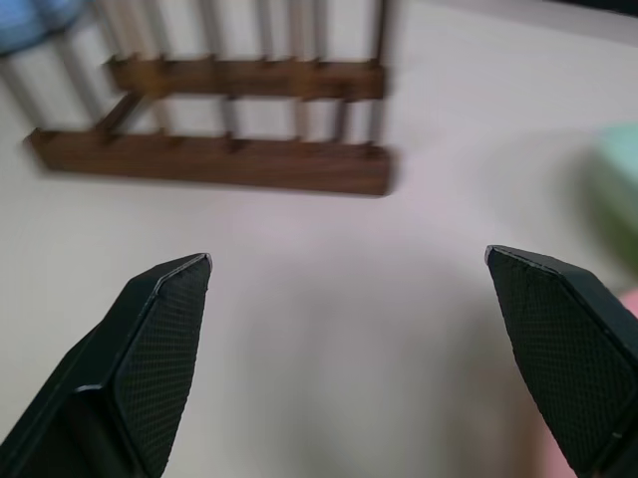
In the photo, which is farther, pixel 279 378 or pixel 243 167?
pixel 243 167

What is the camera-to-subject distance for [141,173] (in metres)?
0.24

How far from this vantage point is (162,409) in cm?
7.0

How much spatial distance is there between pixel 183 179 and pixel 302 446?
166mm

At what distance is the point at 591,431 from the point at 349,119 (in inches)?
9.29

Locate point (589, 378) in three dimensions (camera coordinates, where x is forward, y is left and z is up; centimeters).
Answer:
(6.5, -4.6, -2.3)

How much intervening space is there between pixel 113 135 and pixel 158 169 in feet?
0.12

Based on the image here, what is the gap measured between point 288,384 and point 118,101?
259 mm

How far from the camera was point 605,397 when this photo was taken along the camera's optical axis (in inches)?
2.41

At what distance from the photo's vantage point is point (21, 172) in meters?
0.25

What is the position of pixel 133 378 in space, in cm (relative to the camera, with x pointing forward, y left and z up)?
(6.1, 2.8, -2.2)

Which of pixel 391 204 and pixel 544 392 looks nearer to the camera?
pixel 544 392

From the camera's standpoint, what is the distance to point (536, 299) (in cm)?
8.0

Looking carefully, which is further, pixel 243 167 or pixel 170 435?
pixel 243 167

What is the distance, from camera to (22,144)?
0.27 m

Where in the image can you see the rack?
(220, 130)

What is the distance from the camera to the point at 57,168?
24.5 cm

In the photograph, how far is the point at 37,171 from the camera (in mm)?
254
